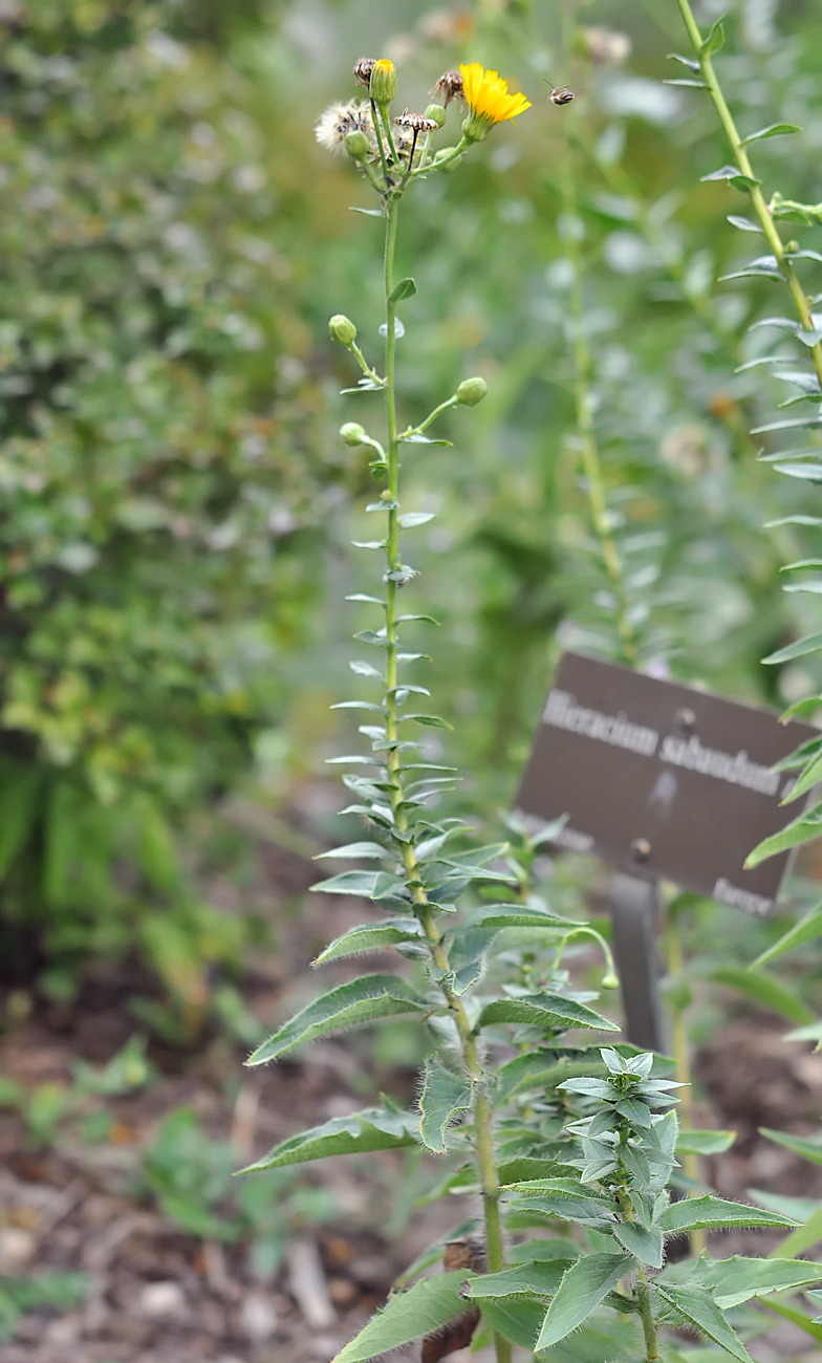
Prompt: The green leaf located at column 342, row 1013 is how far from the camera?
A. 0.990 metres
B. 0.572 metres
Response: B

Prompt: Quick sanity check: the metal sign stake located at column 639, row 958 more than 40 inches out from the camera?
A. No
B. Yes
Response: A

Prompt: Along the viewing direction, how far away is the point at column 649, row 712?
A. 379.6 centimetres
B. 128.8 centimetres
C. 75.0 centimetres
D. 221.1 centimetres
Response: C

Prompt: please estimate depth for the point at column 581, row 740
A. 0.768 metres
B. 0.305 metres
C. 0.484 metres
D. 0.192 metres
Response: A

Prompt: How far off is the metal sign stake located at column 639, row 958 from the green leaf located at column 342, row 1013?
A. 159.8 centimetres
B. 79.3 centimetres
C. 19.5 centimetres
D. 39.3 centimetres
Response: C

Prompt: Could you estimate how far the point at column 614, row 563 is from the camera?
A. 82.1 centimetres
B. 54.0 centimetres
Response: A

